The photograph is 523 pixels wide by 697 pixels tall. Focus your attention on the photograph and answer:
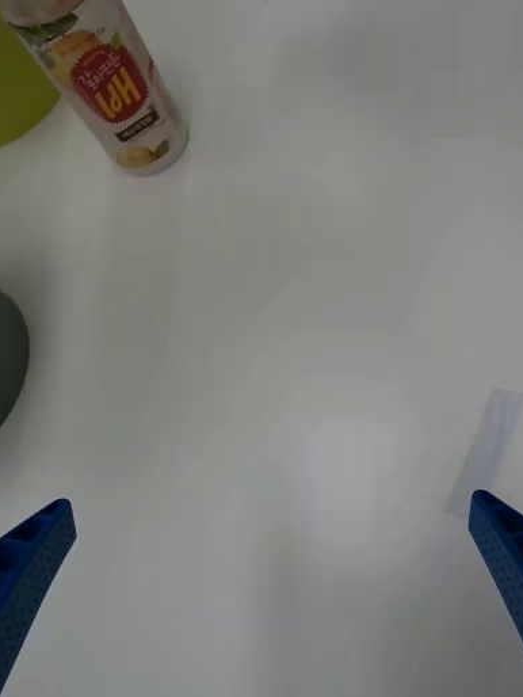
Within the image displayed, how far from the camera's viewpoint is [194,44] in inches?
18.54

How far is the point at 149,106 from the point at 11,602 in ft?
1.152

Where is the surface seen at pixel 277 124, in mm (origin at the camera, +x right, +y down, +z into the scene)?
(13, -178, 425)

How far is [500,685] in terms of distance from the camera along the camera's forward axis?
0.878ft

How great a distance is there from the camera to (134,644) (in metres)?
0.321

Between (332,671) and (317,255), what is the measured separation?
0.261 metres

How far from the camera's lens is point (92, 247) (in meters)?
0.428

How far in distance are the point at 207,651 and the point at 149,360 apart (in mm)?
192

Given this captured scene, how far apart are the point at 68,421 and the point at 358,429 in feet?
0.678

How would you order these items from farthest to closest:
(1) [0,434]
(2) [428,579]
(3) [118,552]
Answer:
1. (1) [0,434]
2. (3) [118,552]
3. (2) [428,579]

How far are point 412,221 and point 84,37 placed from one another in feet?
0.775

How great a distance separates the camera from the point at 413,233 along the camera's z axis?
368mm

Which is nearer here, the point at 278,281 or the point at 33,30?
the point at 33,30

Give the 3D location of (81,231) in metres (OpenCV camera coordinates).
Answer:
(-0.145, -0.095, 0.436)

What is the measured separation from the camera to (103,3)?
0.313 m

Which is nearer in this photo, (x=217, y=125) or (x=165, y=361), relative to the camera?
(x=165, y=361)

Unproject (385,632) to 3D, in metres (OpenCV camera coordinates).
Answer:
(0.069, 0.158, 0.290)

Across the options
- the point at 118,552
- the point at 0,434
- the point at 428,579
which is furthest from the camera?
the point at 0,434

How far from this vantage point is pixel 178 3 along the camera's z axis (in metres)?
0.492

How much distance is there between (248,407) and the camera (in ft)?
1.168

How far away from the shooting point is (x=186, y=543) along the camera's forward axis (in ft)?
1.101

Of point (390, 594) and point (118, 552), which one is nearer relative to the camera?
point (390, 594)

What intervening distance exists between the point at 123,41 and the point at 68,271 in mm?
172
